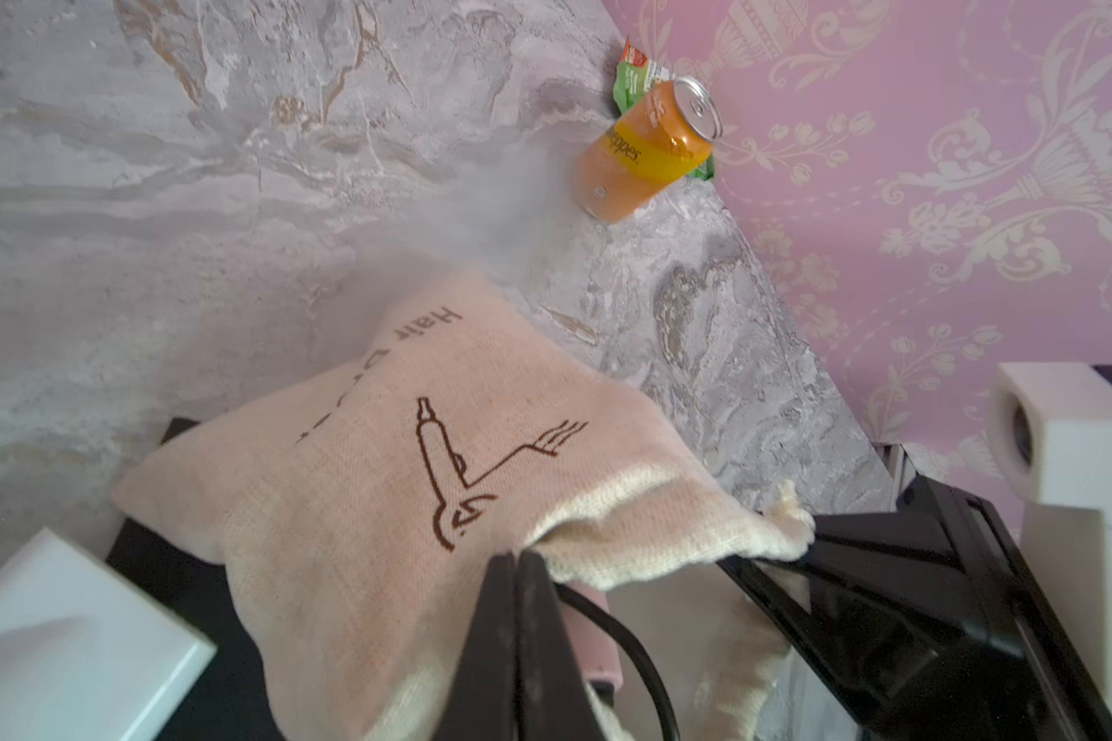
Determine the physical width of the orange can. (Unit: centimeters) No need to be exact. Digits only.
6

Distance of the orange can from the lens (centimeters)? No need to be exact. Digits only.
35

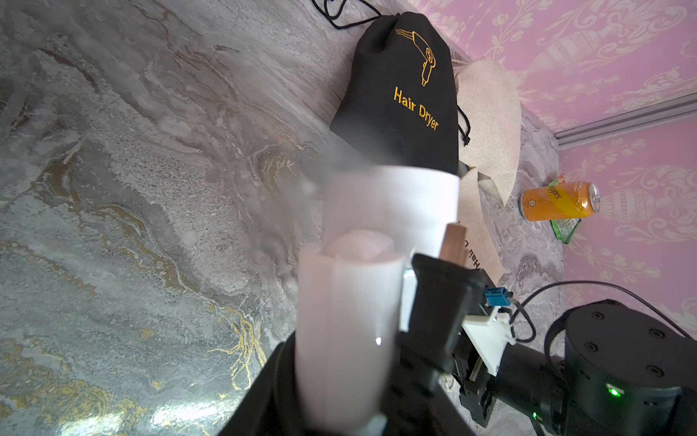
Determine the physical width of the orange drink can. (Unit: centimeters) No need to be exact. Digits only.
7

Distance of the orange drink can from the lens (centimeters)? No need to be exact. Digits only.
47

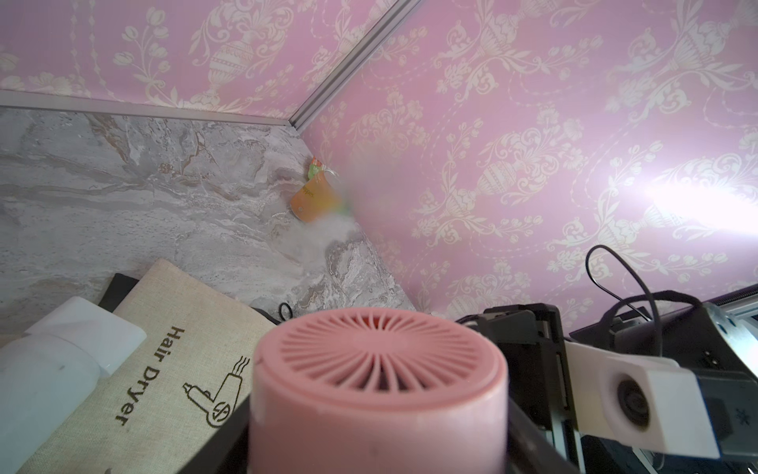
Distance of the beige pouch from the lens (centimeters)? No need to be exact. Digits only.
26

